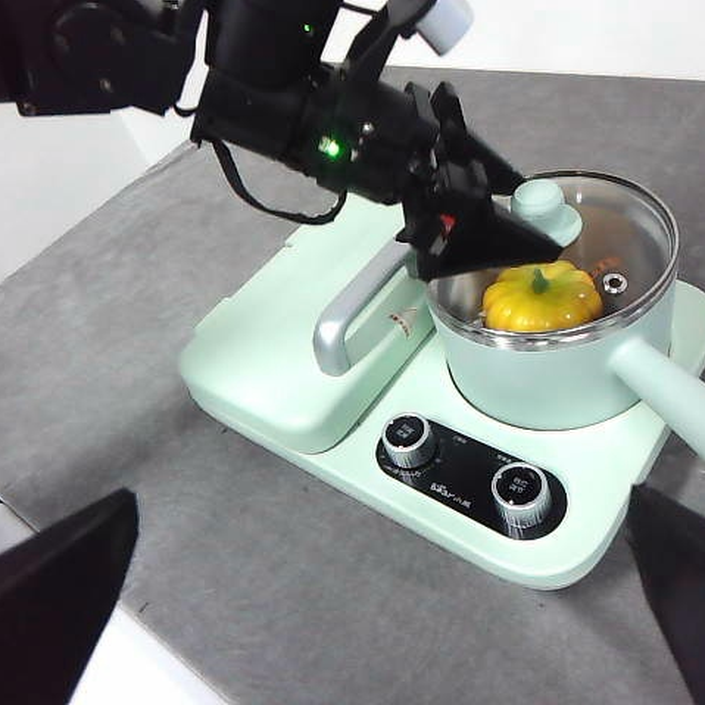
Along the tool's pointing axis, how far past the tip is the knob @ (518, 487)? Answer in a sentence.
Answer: Along the gripper's pointing direction, the knob @ (518, 487) lies ahead of the fingertips by 0.232 m.
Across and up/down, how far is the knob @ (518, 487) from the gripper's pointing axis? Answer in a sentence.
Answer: In the tool frame, pointing the fingers straight at the knob @ (518, 487) calls for a shift of 0.081 m right and 0.146 m down.
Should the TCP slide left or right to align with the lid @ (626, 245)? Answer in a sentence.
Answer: In this image, the lid @ (626, 245) sits on the gripper's right.
